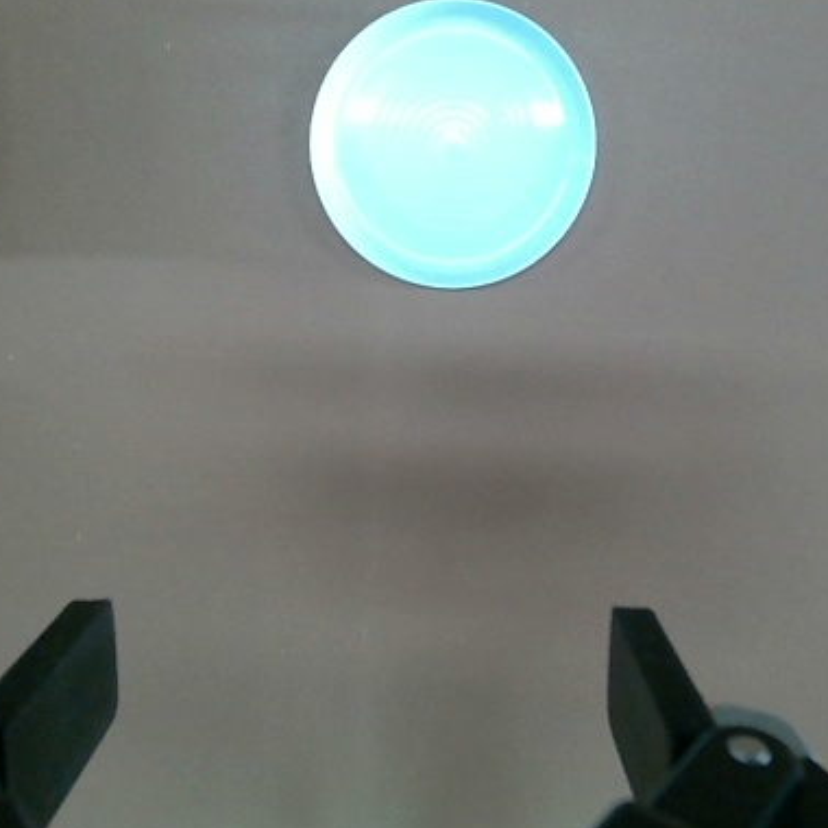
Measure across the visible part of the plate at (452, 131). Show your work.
Physical size ≈ 18.7 cm
Edge pixels: (310, 143), (595, 143)
Size in the image = 595 − 310 = 285 px
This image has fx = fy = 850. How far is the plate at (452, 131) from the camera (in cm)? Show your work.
Distance from the camera = focal length × physical size / size in the image = 850 × 18.7 / 285 = 55.8 cm
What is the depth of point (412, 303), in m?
0.577
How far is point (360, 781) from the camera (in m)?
0.632
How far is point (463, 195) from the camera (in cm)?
56.3
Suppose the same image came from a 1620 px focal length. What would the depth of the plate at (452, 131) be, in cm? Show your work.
Distance from the camera = focal length × physical size / size in the image = 1620 × 18.7 / 285 = 106.3 cm
